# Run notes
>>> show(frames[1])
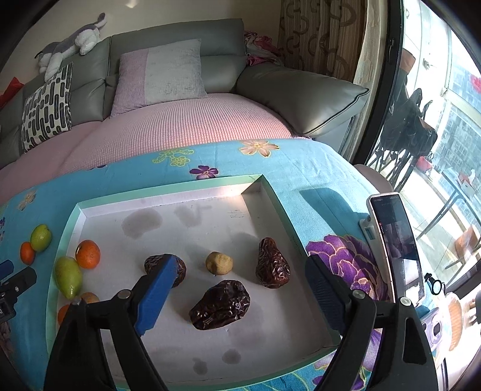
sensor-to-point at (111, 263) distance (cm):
17.6
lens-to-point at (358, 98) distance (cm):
41.5
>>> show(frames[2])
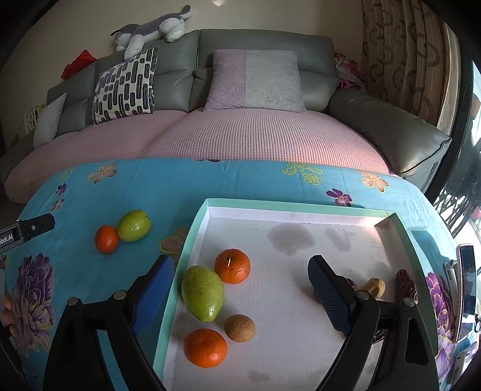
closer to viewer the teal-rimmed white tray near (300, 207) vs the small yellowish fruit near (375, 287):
small yellowish fruit
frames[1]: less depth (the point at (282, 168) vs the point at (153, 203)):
point at (153, 203)
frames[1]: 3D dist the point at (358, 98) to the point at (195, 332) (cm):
67.5
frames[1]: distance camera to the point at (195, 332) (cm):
13.8
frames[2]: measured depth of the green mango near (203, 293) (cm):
13.9
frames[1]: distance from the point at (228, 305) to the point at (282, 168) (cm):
25.5
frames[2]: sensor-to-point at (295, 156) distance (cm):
40.1
